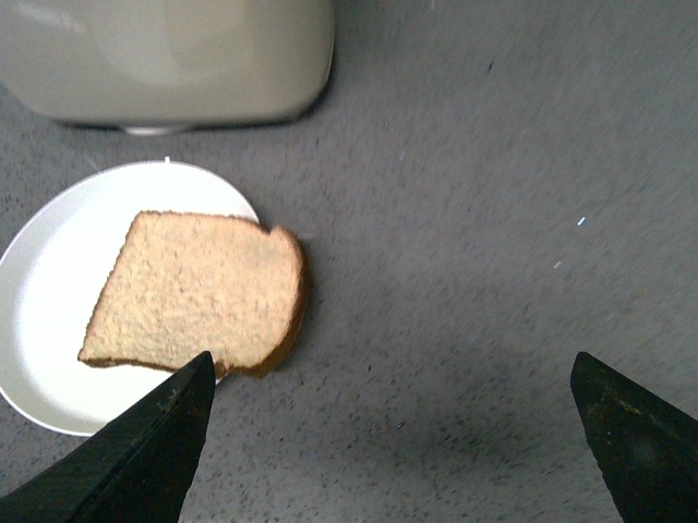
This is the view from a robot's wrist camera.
Nudging the bread at (200, 282) sideways with fingers on its right side in the camera's view: toward the gripper or away from the gripper? away from the gripper
Suppose the bread at (200, 282) stays put and the gripper edges right from the camera's view. Does the gap between them shrink? no
Where, left or right, would the plate at (57, 264) be in a top-bottom flipped copy of the picture? left
